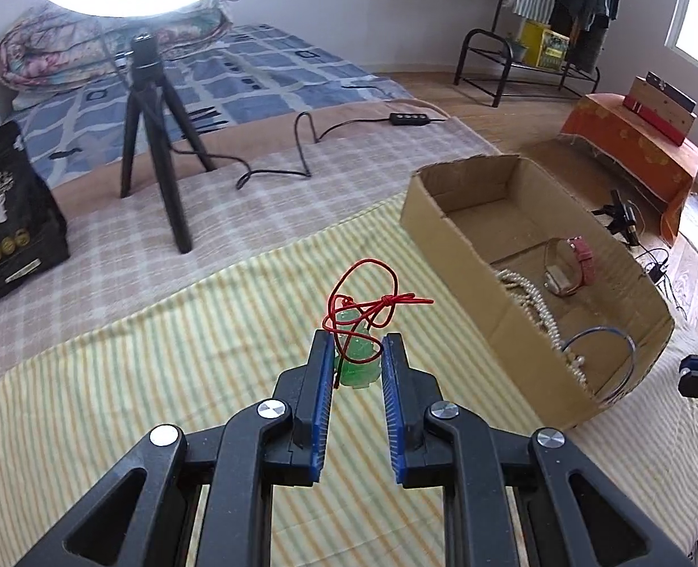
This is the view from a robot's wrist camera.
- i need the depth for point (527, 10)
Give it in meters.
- 1.29 meters
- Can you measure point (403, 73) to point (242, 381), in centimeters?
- 199 centimeters
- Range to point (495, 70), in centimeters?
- 195 centimeters
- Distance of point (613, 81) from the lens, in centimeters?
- 193 centimeters
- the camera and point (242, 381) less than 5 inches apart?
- No
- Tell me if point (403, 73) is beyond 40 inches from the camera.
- Yes
